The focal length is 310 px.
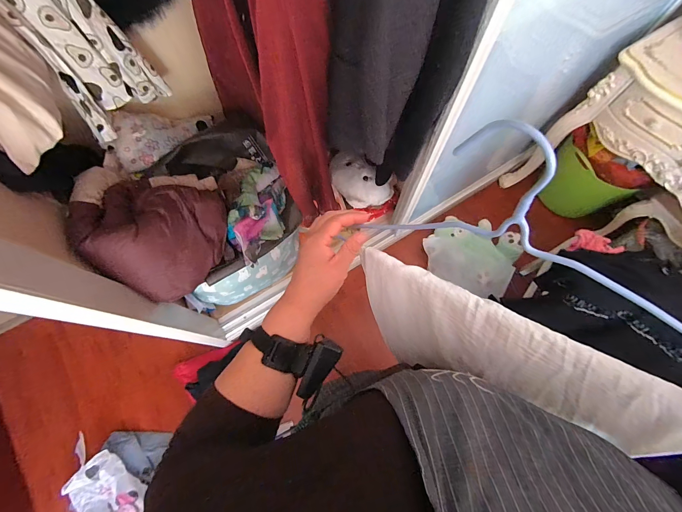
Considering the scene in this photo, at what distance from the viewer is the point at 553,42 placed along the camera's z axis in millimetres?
1115

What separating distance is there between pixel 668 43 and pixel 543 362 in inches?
49.99

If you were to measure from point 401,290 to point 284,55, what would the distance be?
0.47 m

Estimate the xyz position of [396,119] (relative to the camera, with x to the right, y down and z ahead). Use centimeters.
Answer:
(12.3, -30.1, 68.0)

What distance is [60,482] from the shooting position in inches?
46.34

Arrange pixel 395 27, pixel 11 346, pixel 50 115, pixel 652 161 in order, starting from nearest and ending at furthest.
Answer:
pixel 395 27 < pixel 50 115 < pixel 652 161 < pixel 11 346

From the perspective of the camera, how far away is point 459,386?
0.28 m

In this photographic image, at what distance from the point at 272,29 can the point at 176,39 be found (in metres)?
0.49

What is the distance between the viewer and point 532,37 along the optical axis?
45.65 inches

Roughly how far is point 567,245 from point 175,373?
1.67m

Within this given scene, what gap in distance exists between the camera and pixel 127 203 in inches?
27.79

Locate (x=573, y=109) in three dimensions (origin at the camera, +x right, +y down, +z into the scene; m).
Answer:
(0.904, -0.569, 1.194)

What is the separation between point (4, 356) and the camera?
1277 millimetres

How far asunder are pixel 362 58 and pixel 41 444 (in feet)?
5.69

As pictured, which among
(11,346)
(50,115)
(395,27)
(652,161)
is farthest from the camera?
(11,346)

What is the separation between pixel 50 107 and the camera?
582 mm

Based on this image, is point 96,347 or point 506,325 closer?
point 506,325

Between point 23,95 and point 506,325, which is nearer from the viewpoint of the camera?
point 506,325

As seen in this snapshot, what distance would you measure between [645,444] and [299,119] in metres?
0.72

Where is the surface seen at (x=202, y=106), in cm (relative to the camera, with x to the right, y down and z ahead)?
(-46.2, -49.7, 102.2)

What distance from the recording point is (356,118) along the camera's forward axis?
688mm

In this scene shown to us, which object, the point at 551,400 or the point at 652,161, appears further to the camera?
the point at 652,161

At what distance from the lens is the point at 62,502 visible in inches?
45.07
